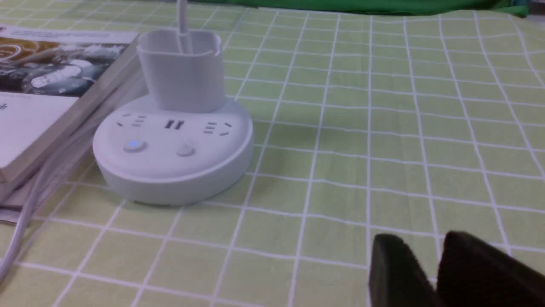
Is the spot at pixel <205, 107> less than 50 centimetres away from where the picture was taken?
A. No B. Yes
B
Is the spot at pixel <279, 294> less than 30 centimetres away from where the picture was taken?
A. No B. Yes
B
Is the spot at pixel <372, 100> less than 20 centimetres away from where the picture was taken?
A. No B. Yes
A
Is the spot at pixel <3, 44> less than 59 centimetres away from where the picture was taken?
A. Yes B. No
A
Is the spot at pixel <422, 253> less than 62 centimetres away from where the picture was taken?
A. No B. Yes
B
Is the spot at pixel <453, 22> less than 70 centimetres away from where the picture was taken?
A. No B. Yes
B
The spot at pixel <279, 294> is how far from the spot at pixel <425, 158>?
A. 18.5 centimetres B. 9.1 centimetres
A
